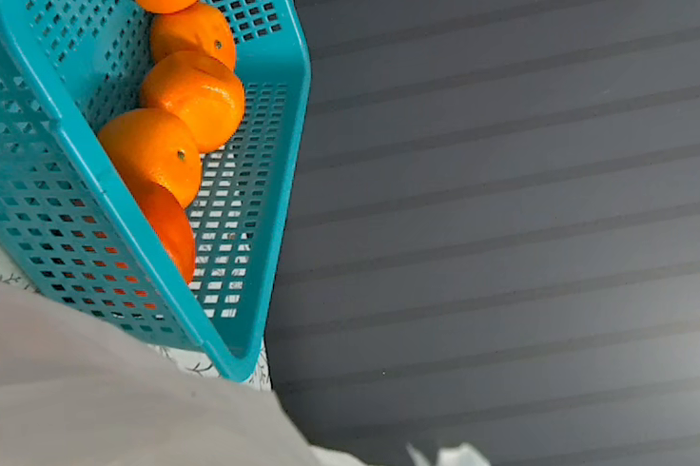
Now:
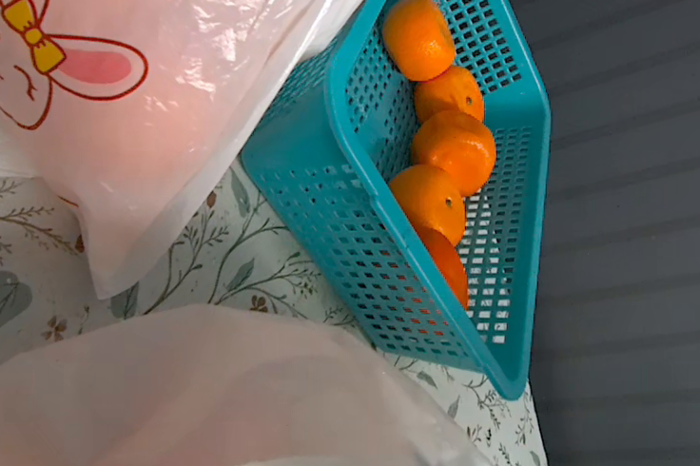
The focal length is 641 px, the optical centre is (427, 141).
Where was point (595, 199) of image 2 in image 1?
[351, 169]
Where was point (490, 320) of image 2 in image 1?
[220, 293]
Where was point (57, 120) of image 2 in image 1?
out of view
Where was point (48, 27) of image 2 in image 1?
out of view
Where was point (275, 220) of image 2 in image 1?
out of view
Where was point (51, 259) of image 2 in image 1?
out of view
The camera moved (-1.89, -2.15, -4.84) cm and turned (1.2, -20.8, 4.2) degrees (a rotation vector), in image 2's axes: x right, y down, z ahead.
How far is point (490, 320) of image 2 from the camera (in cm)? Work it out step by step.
Same point in image 1: (220, 293)
Lens distortion: small, but non-square pixels can throw off triangulation
Estimated depth ≈ 48.7 cm
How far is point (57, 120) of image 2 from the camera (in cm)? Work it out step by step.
Same point in image 1: out of view, so can't triangulate
Estimated depth ≈ 24.6 cm
